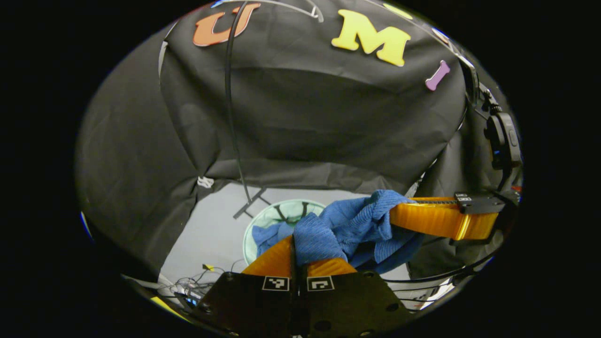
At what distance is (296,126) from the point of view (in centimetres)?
64.9

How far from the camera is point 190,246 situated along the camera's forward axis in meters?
0.62

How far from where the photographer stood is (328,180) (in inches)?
37.33

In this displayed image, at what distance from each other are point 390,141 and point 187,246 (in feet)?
4.53

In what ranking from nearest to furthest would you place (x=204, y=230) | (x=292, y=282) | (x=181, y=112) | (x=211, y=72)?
(x=292, y=282)
(x=211, y=72)
(x=181, y=112)
(x=204, y=230)

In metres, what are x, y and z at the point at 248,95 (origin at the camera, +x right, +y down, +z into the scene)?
(-0.212, -0.367, 0.520)

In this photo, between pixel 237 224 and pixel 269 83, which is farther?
pixel 237 224

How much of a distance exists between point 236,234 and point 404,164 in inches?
44.86

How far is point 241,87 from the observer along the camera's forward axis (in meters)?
0.49

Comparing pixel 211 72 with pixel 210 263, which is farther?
pixel 210 263

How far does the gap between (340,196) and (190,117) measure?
103.7 centimetres

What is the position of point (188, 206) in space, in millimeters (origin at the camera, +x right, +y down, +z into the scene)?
(-723, 249, 752)

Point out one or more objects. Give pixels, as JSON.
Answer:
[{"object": "cloth", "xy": [347, 225]}]

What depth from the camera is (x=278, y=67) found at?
16.94 inches

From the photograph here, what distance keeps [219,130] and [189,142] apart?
0.23 m

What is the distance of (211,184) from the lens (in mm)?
895

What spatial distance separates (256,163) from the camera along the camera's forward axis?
83.7 cm

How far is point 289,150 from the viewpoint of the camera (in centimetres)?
76.6
